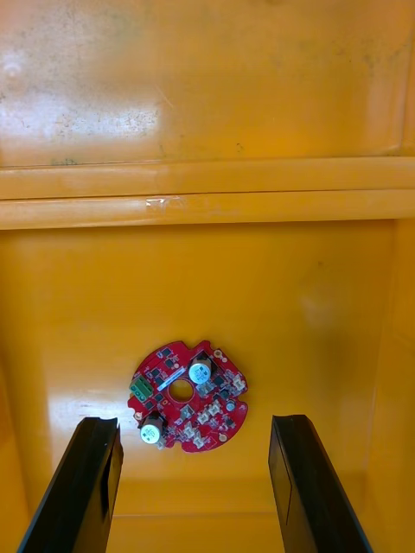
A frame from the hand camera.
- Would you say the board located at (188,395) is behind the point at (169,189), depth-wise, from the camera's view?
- Yes.
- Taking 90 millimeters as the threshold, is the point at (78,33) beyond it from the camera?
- Yes.
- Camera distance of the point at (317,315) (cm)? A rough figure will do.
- It's about 25 centimeters away.
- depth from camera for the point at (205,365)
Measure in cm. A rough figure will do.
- About 24 centimeters.
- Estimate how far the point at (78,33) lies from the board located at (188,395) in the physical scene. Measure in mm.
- roughly 262 millimeters
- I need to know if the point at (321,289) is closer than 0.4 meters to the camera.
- Yes.
